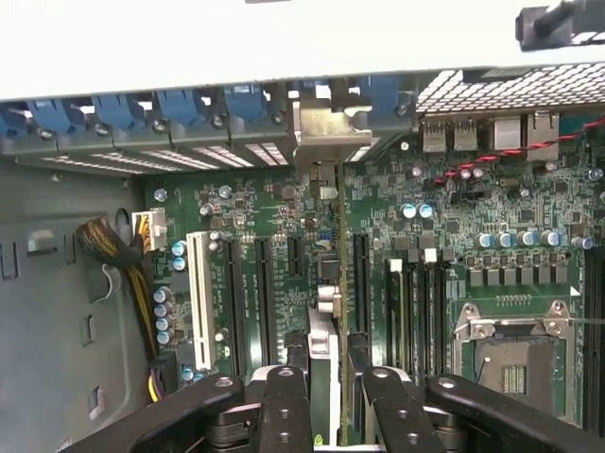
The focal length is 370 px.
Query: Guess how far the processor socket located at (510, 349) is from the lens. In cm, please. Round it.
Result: 23 cm
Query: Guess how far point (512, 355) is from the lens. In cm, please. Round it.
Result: 23 cm
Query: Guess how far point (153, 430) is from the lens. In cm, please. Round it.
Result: 8 cm
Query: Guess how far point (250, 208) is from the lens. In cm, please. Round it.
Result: 24 cm
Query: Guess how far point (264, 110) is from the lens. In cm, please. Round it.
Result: 12 cm
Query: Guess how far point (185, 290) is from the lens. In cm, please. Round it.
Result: 24 cm
